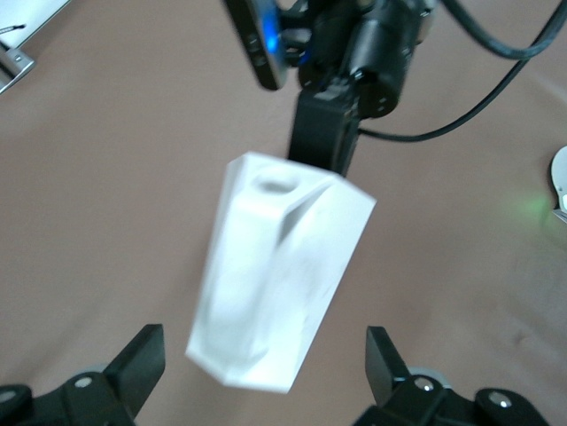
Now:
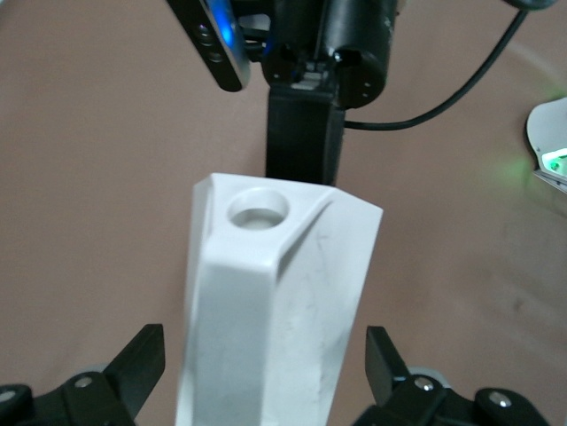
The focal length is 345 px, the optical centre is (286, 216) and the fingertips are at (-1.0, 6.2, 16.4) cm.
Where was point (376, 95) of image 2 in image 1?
[390, 110]
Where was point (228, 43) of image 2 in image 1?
[271, 50]
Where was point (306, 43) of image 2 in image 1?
[334, 60]
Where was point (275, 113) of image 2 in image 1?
[301, 114]
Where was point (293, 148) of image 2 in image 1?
[310, 145]
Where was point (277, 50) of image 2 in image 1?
[311, 62]
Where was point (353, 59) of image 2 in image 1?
[371, 78]
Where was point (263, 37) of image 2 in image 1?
[303, 47]
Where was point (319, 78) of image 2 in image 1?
[340, 90]
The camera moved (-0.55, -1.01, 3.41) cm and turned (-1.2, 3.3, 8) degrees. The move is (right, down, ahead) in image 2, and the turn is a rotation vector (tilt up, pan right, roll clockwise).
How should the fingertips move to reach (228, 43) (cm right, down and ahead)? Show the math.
In image 1: (271, 50)
Lens distortion: small
Without the rotation = (271, 50) rotated by (1.2, -3.3, -8) degrees = (227, 45)
Shift in y = 45 - 43 = 2 px, too small to triangulate
Depth ≈ 19.4 cm
Right of the camera ≈ -3.3 cm
Down from the camera ≈ -9.9 cm
Offset = (right, down, depth) - fingertips = (-3.3, -9.9, 19.4) - (-1.0, 6.2, 16.4) = (-2.3, -16.1, 3.0) cm
Would closing now pinch that exact spot? no
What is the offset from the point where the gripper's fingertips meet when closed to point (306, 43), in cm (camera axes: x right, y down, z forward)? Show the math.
In image 1: (334, 60)
Lens distortion: small, but the parallax is too slight for a reliable depth
Depth ≈ 18.8 cm
Right of the camera = (x - centre x) × depth / focal length = (306 - 286) × 18.8 / 345 = 1.1 cm
Down from the camera = (y - centre y) × depth / focal length = (43 - 216) × 18.8 / 345 = -9.4 cm
Offset = (right, down, depth) - fingertips = (1.1, -9.4, 18.8) - (-1.0, 6.2, 16.4) = (2.1, -15.6, 2.4) cm
Would closing now pinch that exact spot? no
